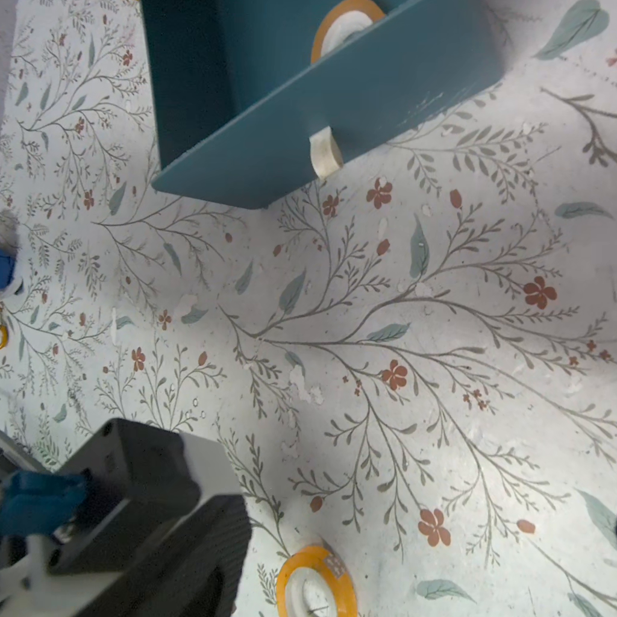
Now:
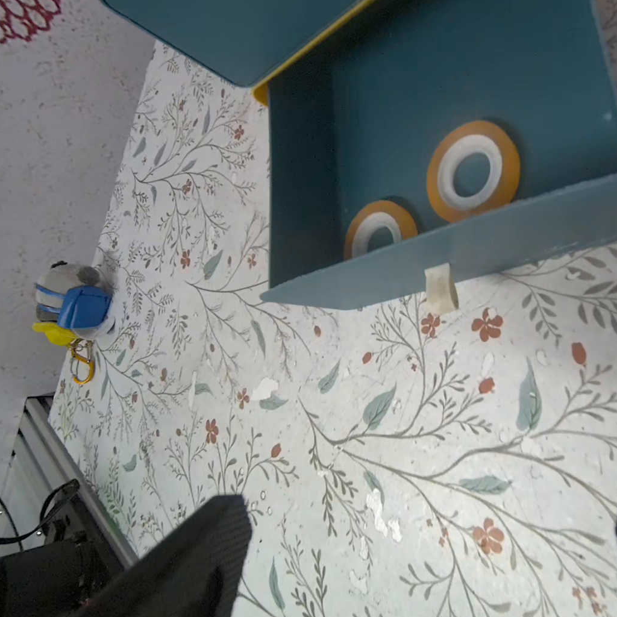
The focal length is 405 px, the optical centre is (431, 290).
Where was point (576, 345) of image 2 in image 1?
[453, 192]
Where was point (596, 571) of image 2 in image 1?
[480, 375]
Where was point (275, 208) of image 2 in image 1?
[160, 101]
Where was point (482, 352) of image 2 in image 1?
[377, 218]
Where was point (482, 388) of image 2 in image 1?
[380, 251]
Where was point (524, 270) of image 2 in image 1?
[406, 136]
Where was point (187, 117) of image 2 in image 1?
[70, 52]
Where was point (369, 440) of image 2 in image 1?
[286, 324]
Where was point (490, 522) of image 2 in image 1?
[395, 363]
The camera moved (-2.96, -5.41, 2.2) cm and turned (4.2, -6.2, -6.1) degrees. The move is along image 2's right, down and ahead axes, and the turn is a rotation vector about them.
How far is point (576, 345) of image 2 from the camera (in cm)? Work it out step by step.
Match in image 1: (453, 192)
Lens distortion: small, but non-square pixels can throw off triangulation
Depth by eye: about 19.1 cm
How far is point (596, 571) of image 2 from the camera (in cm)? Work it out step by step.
Match in image 1: (480, 375)
Lens distortion: small, but non-square pixels can throw off triangulation
Depth by eye: about 17.3 cm
